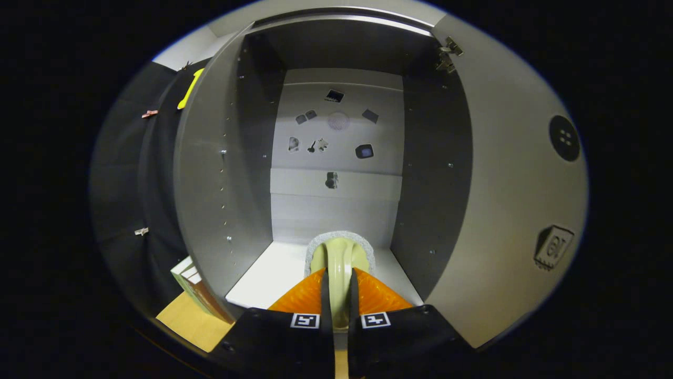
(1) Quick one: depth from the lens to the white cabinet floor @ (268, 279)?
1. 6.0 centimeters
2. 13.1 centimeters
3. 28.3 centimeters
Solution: 3. 28.3 centimeters
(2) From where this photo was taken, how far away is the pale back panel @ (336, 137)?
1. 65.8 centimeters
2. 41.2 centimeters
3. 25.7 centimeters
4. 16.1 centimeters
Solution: 2. 41.2 centimeters
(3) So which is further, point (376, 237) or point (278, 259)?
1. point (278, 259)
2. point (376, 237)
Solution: 2. point (376, 237)
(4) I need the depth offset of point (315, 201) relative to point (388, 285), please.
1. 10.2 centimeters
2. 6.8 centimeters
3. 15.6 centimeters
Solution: 3. 15.6 centimeters
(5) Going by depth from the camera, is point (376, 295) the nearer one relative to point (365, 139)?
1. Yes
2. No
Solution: 1. Yes
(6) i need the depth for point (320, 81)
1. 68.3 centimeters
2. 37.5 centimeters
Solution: 2. 37.5 centimeters
